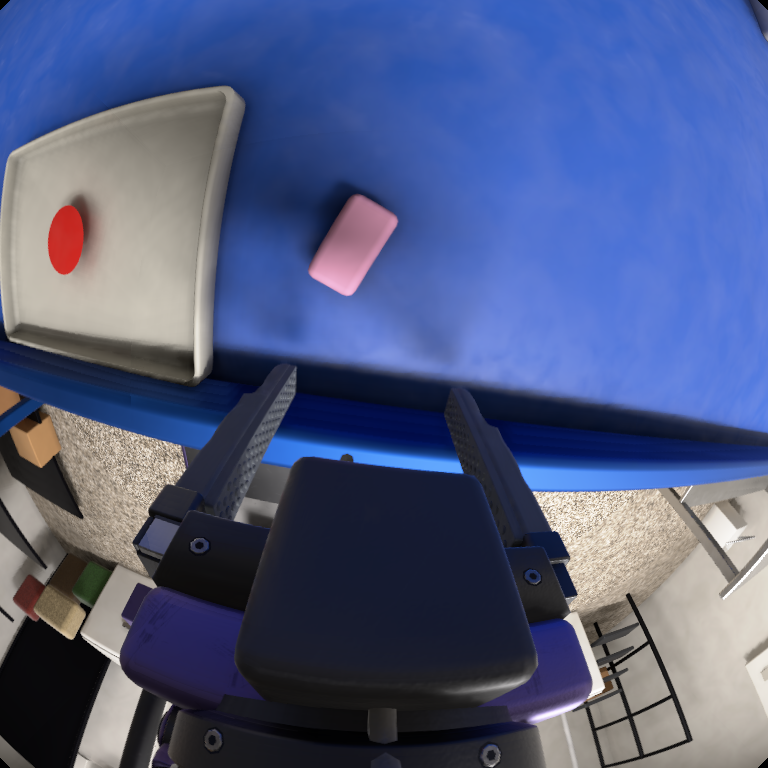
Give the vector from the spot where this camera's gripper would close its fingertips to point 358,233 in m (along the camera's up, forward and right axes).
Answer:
(0.077, -0.023, -0.006)

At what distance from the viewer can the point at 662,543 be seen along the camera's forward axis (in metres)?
1.707

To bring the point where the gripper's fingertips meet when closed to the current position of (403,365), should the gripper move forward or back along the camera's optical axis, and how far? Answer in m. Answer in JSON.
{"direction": "forward", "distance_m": 0.025}

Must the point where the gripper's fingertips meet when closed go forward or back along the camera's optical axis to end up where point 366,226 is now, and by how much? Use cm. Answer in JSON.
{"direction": "back", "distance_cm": 2.4}

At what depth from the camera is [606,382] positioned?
200 mm

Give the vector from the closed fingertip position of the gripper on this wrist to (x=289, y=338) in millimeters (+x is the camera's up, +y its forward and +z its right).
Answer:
(31, 18, -50)

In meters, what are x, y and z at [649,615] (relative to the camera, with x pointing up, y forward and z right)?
(-2.643, 2.093, 3.031)

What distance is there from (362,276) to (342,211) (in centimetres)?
3.5

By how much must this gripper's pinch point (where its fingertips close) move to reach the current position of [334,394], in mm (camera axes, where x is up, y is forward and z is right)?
(-3, 33, -25)

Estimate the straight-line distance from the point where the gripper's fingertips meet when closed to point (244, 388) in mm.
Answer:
85

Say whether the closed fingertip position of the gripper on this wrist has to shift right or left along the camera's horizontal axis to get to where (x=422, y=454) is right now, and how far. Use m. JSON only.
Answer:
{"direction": "right", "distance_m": 0.027}

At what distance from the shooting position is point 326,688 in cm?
1.9

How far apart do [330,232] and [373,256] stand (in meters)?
0.025

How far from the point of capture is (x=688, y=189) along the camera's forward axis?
13.3 cm

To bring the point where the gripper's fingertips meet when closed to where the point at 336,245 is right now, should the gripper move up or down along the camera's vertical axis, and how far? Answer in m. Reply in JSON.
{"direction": "up", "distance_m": 0.072}

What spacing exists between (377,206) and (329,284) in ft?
0.152

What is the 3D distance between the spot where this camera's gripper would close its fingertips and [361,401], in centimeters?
3.7

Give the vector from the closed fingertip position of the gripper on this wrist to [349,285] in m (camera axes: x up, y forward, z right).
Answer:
(0.053, -0.012, -0.011)

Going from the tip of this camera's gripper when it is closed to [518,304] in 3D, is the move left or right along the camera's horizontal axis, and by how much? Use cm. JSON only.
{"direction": "right", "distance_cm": 8.7}

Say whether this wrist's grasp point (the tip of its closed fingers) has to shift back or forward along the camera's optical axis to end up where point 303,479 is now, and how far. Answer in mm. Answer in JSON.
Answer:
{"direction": "back", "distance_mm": 125}
